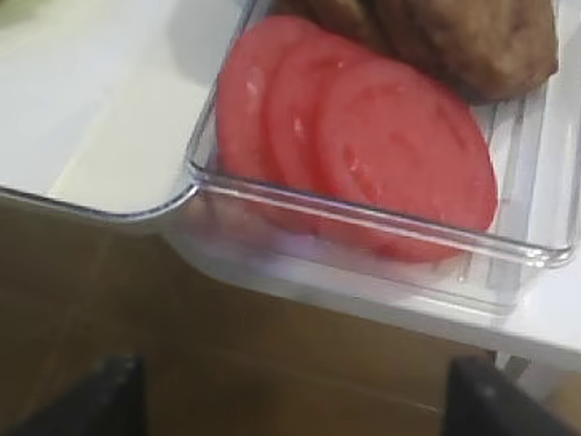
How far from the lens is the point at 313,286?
0.974 ft

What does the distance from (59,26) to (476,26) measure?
0.604ft

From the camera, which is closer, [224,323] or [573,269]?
[573,269]

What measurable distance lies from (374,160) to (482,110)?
0.081m

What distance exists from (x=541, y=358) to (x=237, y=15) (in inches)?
7.95

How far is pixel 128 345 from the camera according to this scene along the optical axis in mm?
1148

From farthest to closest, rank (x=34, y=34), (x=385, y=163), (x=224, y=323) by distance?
(x=224, y=323)
(x=34, y=34)
(x=385, y=163)

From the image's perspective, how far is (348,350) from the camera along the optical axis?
1148 millimetres

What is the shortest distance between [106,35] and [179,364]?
2.749ft

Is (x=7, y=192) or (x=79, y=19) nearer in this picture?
(x=7, y=192)

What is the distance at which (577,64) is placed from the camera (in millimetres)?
351

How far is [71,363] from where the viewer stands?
3.708 feet

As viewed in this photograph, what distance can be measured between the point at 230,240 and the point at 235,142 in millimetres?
49

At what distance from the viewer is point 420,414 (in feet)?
3.593

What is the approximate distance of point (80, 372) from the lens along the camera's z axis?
1119 millimetres

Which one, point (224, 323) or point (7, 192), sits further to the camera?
point (224, 323)

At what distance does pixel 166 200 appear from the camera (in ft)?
1.015

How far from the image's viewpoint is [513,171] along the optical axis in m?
0.321

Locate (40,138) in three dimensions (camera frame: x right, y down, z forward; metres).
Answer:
(-0.103, -0.033, 0.325)

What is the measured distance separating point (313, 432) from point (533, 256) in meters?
0.884

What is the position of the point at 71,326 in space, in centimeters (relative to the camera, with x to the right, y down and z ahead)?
(-32.7, 16.2, 116.0)

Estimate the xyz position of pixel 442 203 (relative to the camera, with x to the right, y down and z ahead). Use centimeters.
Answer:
(5.7, -0.5, 28.8)

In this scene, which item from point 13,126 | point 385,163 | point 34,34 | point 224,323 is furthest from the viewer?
point 224,323
